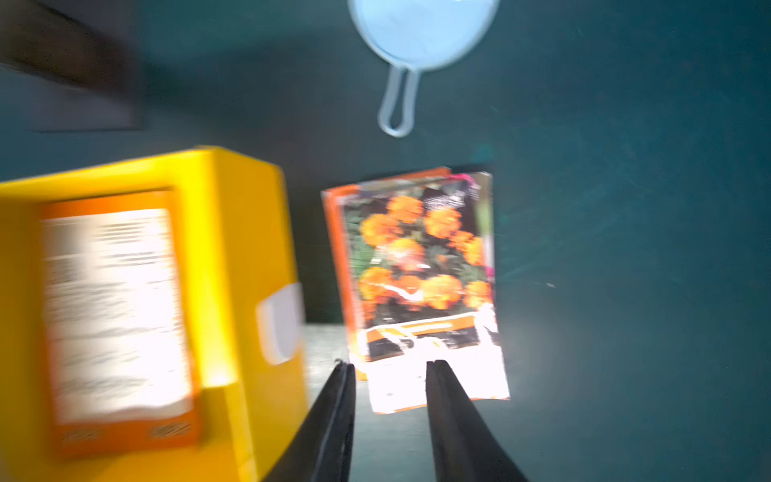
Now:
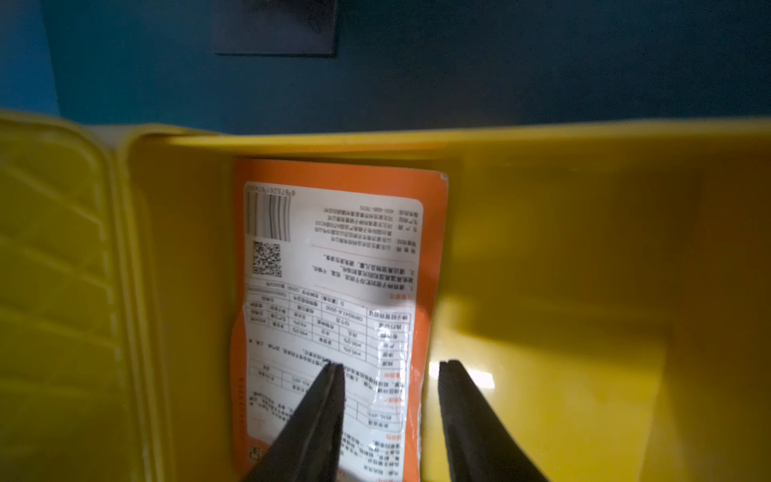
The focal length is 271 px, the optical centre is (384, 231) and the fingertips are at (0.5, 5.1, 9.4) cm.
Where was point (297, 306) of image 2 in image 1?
[89, 299]
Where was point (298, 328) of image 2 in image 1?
[91, 316]
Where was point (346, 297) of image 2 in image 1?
[126, 280]
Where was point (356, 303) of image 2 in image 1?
[134, 281]
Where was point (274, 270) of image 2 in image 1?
[66, 278]
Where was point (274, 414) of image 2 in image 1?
[80, 393]
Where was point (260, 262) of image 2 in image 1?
[54, 275]
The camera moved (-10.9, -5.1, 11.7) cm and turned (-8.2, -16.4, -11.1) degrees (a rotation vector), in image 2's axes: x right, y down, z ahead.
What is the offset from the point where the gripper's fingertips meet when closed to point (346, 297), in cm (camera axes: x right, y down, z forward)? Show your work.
Match in image 1: (126, 280)
Lens distortion: small
Corrected for the turn = (126, 280) rotated by (8.2, 16.4, 11.1) degrees = (245, 201)
Disparity in x = 245 - 346 = -101 px
Pixels from centre = 245 - 384 = -139 px
Depth = (focal length * move right - pixels from centre * move ahead) / disparity = (271 * (-10.9) - (-139) * 11.7) / (-101) = (-2953.9 - (-1626.3)) / (-101) = -1327.6 / (-101) = 13.1 cm
Right of the camera ~ -1.8 cm
Down from the camera ~ 3.0 cm
From the fingertips = (right, down, depth) - fingertips = (-1.8, 3.0, 13.1) - (0.5, 5.1, 9.4) = (-2.3, -2.1, 3.7) cm
Between the fingers? no
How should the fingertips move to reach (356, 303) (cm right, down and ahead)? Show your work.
Match in image 1: (134, 281)
Lens distortion: small
Corrected for the turn = (134, 281) rotated by (8.2, 16.4, 11.1) degrees = (250, 203)
Disparity in x = 250 - 356 = -106 px
Pixels from centre = 250 - 384 = -134 px
Depth = (focal length * move right - pixels from centre * move ahead) / disparity = (271 * (-10.9) - (-134) * 11.7) / (-106) = (-2953.9 - (-1567.8)) / (-106) = -1386.1 / (-106) = 13.1 cm
Right of the camera ~ -1.4 cm
Down from the camera ~ 3.2 cm
From the fingertips = (right, down, depth) - fingertips = (-1.4, 3.2, 13.1) - (0.5, 5.1, 9.4) = (-1.9, -1.9, 3.7) cm
Between the fingers? no
